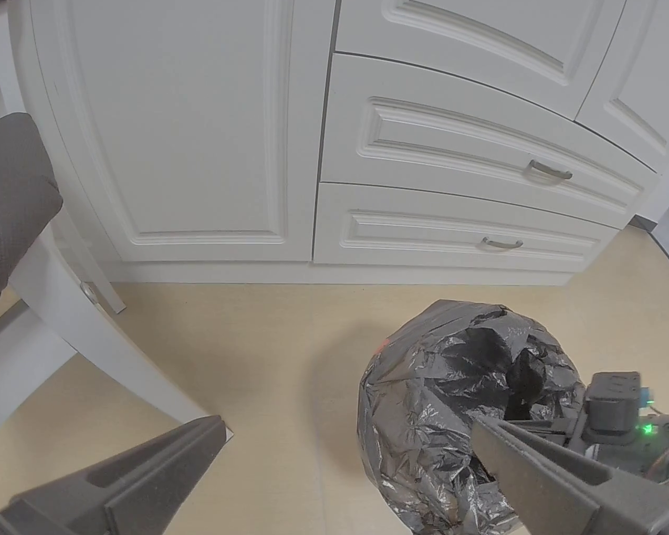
- Is point (261,405) set back farther from the camera than point (343,252)? Yes or no?
- No.
- So is point (477,408) further from the camera than 4 inches, would you say? Yes or no?
- Yes.
- Checking: how far is point (550,124) from my camera right now?
- 13.0 inches.
- Determine whether point (551,220) or point (490,448) is closer to the camera.
- Point (490,448).
- What's the depth to point (554,92)?
- 11.6 inches.
- How far would I have to move to get from point (477,408) to point (550,124) in a straight line?
- 17.1 inches.
